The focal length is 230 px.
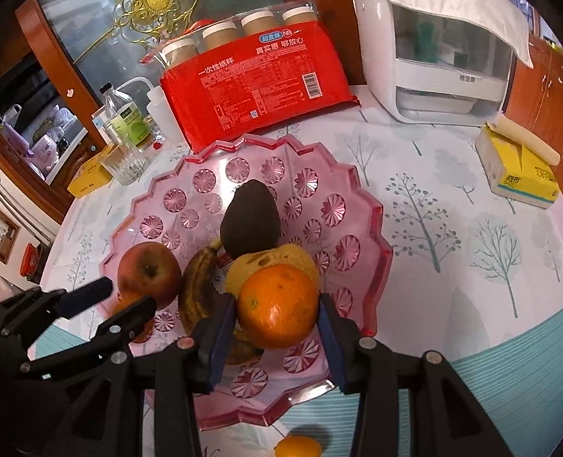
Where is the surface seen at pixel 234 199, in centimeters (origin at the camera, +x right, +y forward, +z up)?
(-4.6, 22.1, 2.9)

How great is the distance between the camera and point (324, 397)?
0.152 meters

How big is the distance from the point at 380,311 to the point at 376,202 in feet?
0.317

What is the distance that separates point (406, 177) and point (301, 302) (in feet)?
0.757

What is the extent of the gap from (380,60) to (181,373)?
0.392 meters

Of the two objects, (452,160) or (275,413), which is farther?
(452,160)

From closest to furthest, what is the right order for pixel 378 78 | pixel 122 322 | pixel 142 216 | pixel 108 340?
pixel 108 340 → pixel 122 322 → pixel 142 216 → pixel 378 78

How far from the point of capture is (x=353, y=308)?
0.135 m

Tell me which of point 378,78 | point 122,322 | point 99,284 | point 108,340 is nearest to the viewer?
point 108,340

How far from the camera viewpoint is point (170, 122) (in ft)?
1.284

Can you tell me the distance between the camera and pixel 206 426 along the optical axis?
0.099 m

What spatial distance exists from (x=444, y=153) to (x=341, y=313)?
0.282m

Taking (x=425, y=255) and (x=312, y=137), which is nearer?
(x=425, y=255)

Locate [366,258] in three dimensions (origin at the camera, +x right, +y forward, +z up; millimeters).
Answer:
(59, 151, -20)

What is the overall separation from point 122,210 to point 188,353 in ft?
1.294

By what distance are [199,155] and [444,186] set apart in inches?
11.88

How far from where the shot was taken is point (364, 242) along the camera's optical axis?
160 mm

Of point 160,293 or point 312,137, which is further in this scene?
point 312,137

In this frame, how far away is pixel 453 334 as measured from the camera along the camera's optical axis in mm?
150

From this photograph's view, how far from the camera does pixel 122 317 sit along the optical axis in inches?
4.18

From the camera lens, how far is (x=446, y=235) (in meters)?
0.202

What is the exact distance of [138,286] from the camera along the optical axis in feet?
0.537

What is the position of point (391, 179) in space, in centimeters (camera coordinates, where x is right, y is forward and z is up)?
(13.4, 25.5, 6.1)
